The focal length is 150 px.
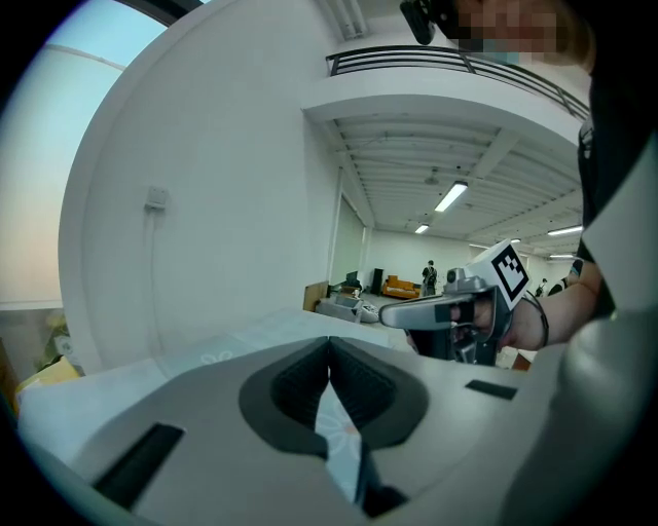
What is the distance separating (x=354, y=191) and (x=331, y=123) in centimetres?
157.9

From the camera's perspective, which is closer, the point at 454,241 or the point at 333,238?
the point at 333,238

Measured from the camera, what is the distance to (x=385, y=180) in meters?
2.611

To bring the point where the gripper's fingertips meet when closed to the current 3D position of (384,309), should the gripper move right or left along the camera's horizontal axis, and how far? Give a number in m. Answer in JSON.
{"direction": "right", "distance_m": 0.057}

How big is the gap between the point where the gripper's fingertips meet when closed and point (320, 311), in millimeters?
1822

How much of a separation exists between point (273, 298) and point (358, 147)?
219.0 centimetres

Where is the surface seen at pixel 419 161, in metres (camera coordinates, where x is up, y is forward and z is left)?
(1.442, 1.820, -1.326)

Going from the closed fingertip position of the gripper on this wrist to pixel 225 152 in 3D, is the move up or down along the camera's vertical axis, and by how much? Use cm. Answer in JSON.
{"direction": "up", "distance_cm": 61.8}

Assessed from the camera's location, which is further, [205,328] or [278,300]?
[278,300]

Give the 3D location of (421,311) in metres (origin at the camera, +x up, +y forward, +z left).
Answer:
(-0.055, 0.150, -0.101)

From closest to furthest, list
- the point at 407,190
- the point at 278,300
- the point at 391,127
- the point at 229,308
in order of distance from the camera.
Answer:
the point at 229,308 → the point at 278,300 → the point at 391,127 → the point at 407,190

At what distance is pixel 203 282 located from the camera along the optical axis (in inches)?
25.35

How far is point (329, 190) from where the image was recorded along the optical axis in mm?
1907

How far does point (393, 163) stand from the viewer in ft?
6.744

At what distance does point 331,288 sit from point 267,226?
1344mm

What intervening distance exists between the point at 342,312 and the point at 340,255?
5.679 feet

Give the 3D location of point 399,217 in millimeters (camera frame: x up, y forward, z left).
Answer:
(1350, 4399, -2178)

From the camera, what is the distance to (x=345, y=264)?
3.850 meters

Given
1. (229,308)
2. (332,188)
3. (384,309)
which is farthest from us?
(332,188)

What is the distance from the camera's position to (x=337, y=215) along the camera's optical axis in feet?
7.172

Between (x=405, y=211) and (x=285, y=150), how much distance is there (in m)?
3.774

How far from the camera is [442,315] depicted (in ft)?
0.460

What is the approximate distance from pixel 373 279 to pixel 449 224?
320.4cm

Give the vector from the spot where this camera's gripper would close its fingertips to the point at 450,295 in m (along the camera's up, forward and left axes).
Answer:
(0.008, 0.061, -0.154)

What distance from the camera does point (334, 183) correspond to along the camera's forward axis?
79.57 inches

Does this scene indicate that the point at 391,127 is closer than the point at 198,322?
No

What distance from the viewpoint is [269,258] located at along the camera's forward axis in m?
1.099
